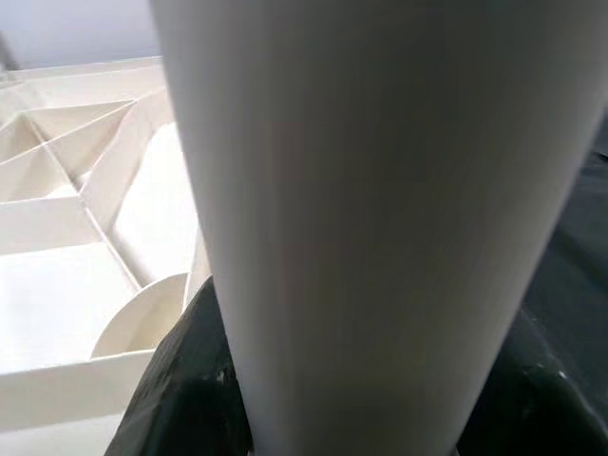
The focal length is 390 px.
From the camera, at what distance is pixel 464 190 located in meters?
0.05

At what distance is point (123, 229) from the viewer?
27.5cm

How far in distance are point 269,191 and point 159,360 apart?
3.4cm

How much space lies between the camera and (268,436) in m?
0.06

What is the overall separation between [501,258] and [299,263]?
0.098 ft

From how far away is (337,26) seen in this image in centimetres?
4.0

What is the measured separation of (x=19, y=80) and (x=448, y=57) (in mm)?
636

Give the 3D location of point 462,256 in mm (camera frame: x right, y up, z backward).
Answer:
(22, -5, -53)

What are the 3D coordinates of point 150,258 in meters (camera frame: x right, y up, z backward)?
(-0.098, -0.022, -0.245)

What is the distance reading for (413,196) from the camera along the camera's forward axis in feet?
0.16

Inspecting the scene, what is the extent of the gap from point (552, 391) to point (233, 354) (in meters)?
0.05

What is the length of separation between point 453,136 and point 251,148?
24mm

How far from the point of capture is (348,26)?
40 millimetres

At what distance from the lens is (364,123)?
4.3 centimetres

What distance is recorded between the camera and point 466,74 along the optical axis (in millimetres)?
42

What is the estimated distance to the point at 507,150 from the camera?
0.157 ft

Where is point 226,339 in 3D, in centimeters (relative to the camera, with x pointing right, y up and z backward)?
(-1.2, -1.9, -6.1)

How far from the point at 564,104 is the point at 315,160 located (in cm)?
3.2
